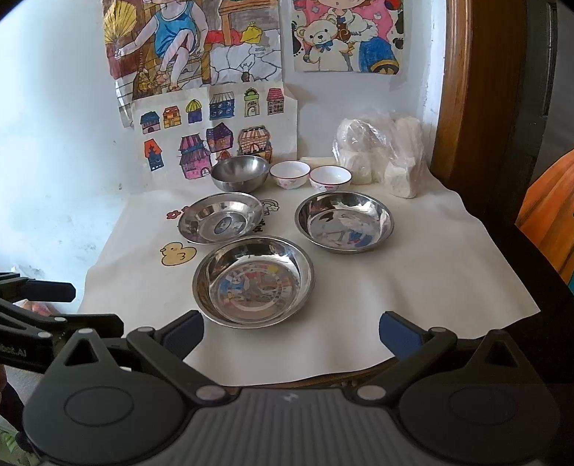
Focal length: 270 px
Checking: how far is the surface at (387, 252) from the surface at (219, 441), in centimeters? 41.7 cm.
Depth estimate for the surface at (277, 234), please. Report lengths in centimeters. 47.2 cm.
Looking at this photo, what's the depth of the surface at (253, 278), in centimeters? 39.1 cm.
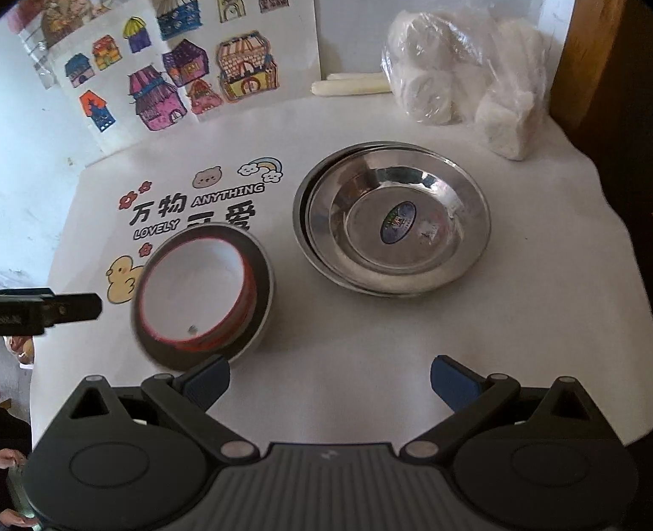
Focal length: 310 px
Checking: how far is the surface at (357, 214) from the surface at (151, 208), in centimeters? 25.5 cm.
Depth estimate for the surface at (491, 458), please. Report lengths in centimeters. 4.6 cm.
Looking at this photo, what's the depth of the surface at (406, 174), in centimeters? 29.2 cm.
